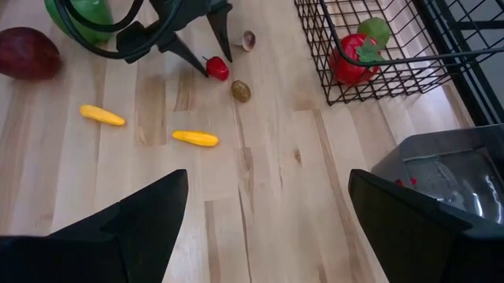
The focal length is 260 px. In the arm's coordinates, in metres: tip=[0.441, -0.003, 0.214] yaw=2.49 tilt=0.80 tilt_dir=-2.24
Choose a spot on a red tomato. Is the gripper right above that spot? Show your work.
Red tomato: at (352, 74)
Spot straight below the gripper: (255, 232)
Offset right in the picture ≈ 0.130 m
Offset up in the picture ≈ 0.200 m
Picture right, in the arm's axes = (cos(yaw), sin(yaw)) = (cos(2.49), sin(2.49)) = (-0.795, 0.606)
Picture up, in the arm's axes = (-sin(yaw), cos(yaw)) = (-0.606, -0.795)
Move = offset right * picture right + offset up * picture up = 0.130 * (-0.795, 0.606) + 0.200 * (-0.606, -0.795) = (-0.225, -0.080) m
Target = tip + move = (0.441, -0.003) + (-0.225, -0.080) = (0.216, -0.083) m
Length of the move = sqrt((-0.225)^2 + (-0.080)^2) = 0.239 m
Lined up (within 0.02 m)? 0.239 >= 0.02, so no
